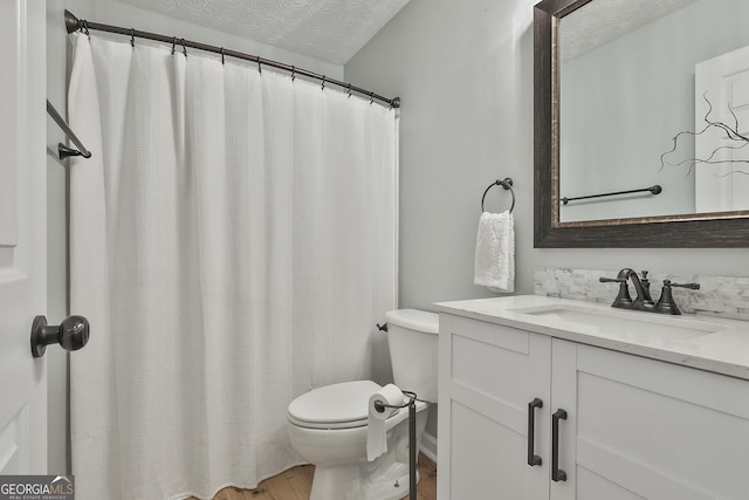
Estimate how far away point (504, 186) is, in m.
1.503
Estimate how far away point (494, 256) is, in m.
1.448
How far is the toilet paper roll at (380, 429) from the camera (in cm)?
127.0
